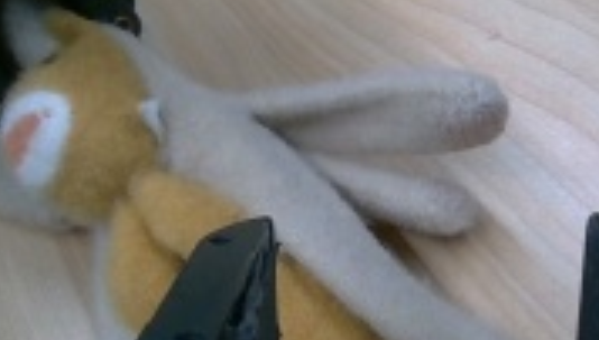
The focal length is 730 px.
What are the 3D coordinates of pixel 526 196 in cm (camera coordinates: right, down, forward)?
(6.2, 0.7, 19.5)

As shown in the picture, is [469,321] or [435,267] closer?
[469,321]

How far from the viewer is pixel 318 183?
17.5cm

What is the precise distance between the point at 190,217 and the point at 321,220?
0.096ft

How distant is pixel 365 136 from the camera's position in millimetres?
185

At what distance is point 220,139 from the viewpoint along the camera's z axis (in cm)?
17.5

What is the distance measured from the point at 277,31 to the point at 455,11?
0.207ft

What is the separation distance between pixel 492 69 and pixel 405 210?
64 mm

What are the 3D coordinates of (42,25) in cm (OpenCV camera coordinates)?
(-6.3, -3.5, 19.0)

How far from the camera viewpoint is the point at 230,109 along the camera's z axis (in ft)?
0.601

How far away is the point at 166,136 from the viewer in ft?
0.572

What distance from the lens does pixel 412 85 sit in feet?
0.577

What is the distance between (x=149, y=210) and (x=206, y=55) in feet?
0.369

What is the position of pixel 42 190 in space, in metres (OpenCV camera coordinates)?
(-0.058, 0.005, 0.173)

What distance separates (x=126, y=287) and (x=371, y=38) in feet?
0.409

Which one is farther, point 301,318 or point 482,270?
point 482,270

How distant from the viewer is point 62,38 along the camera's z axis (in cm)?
18.5

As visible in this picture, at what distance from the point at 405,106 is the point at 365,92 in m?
0.010

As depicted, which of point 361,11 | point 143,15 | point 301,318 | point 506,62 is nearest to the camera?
point 301,318

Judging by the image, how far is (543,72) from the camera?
0.218 meters

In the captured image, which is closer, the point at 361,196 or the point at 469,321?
the point at 469,321

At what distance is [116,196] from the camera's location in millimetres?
173

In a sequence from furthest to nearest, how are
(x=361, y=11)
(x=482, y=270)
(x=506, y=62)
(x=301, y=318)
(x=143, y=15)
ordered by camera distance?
(x=143, y=15) → (x=361, y=11) → (x=506, y=62) → (x=482, y=270) → (x=301, y=318)
